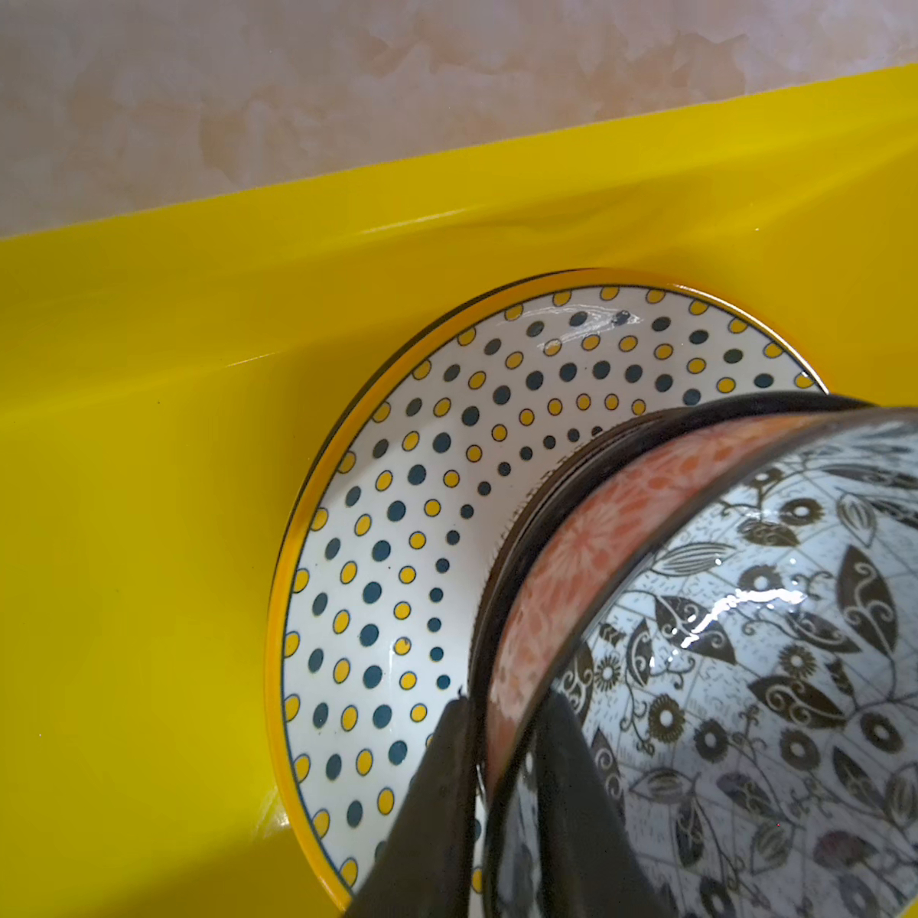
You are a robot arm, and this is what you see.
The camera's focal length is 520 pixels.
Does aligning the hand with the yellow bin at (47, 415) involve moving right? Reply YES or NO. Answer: NO
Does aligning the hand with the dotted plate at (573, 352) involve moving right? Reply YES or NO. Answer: YES
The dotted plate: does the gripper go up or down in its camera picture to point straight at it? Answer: Shift up.
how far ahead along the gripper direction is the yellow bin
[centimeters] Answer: 8.2 centimetres along the approach axis.
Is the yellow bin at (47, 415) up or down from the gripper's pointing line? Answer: It's up in the gripper's frame.
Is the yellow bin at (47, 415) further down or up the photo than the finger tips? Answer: In the photo, the yellow bin at (47, 415) appears further up.
